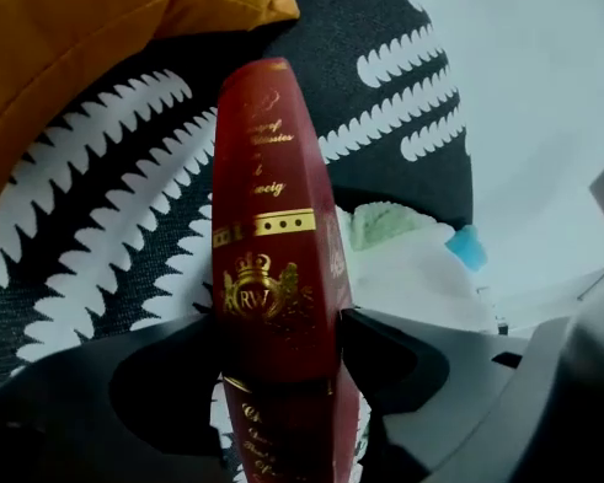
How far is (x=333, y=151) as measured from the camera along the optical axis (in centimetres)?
26.9

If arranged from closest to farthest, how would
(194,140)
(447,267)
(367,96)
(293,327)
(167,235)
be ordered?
(293,327) → (167,235) → (194,140) → (367,96) → (447,267)

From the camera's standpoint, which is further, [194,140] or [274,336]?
[194,140]

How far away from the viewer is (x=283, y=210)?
0.088m

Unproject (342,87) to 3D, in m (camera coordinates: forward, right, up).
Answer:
(0.195, 0.058, 0.199)

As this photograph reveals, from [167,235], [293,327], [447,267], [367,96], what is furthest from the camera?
[447,267]

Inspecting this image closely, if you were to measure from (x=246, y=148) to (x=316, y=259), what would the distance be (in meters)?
0.071

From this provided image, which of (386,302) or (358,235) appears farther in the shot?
(358,235)

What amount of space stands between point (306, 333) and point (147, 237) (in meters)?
0.123

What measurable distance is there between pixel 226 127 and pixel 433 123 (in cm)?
29.9

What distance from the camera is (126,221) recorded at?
95 millimetres

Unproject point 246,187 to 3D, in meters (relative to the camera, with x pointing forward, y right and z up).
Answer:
(0.090, -0.028, 0.028)

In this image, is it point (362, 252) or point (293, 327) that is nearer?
point (293, 327)

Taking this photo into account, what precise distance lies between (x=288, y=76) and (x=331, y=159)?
0.193m

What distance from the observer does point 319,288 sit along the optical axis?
0.290 feet

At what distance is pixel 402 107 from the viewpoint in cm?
20.8

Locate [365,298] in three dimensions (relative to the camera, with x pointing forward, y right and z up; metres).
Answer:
(0.246, 0.087, -0.077)

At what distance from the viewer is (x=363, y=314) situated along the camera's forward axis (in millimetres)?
100

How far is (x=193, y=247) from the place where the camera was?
0.131 meters

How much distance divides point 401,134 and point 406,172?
0.069m

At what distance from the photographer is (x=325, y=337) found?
0.089 metres

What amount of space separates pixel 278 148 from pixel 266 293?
0.246 ft

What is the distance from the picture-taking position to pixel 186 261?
12.5cm
